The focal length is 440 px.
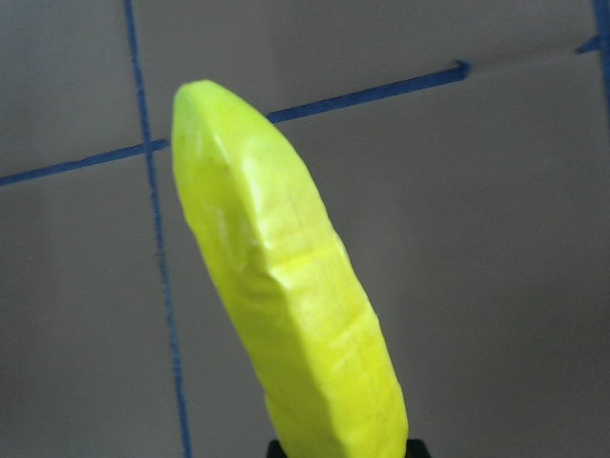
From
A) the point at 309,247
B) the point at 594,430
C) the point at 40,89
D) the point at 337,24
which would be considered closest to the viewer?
the point at 309,247

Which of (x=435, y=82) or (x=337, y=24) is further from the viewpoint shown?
(x=337, y=24)

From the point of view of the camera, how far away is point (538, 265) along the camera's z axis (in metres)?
0.316

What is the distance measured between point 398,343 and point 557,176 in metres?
0.171

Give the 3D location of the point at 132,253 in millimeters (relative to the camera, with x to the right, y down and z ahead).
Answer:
(-183, 27, 462)

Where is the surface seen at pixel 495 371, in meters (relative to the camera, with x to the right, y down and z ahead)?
(0.142, 0.108, 0.331)

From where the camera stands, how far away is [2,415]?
1.843 feet

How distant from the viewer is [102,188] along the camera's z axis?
1.554 ft

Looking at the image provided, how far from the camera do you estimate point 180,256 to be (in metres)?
0.438

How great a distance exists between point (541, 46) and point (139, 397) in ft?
1.600

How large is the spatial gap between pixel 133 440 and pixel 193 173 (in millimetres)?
459

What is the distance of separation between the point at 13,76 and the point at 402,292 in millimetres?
512

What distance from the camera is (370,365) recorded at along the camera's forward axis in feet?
0.413

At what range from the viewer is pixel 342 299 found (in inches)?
4.96

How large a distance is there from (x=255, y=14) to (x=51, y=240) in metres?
0.343

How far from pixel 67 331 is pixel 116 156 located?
0.212m

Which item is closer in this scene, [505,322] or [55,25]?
[505,322]

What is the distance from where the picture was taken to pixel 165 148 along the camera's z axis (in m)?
0.439

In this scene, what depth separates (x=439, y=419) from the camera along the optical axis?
1.144ft

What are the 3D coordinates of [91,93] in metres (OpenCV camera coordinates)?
(-0.232, -0.145, 0.474)

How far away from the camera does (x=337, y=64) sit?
1.204ft

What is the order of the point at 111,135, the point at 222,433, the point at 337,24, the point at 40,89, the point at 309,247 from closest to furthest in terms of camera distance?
1. the point at 309,247
2. the point at 337,24
3. the point at 222,433
4. the point at 111,135
5. the point at 40,89
